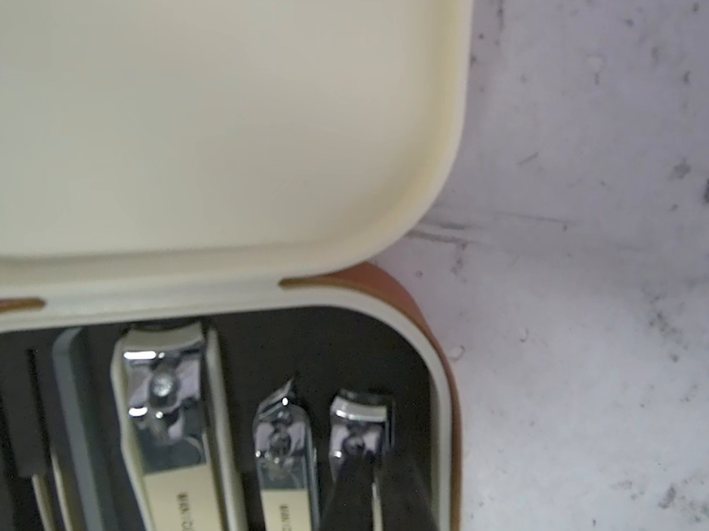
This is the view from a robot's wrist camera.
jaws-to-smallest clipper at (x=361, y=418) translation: 0.1 in to the left, 0.3 in up, 0.3 in forward
